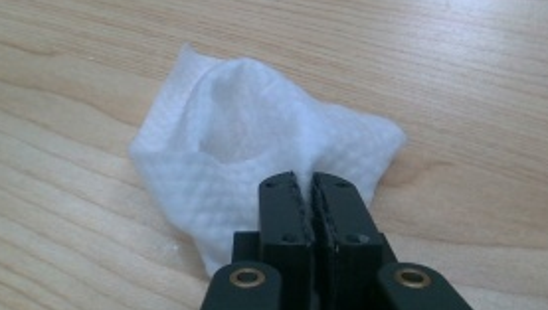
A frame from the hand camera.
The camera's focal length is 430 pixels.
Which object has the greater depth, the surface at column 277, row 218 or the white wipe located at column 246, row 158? the white wipe located at column 246, row 158
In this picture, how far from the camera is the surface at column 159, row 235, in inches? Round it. 4 in
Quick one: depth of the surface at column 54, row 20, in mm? 165 mm
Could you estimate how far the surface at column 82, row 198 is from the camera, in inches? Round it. 5 in
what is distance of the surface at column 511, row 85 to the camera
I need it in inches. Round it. 6 in
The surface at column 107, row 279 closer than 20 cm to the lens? yes
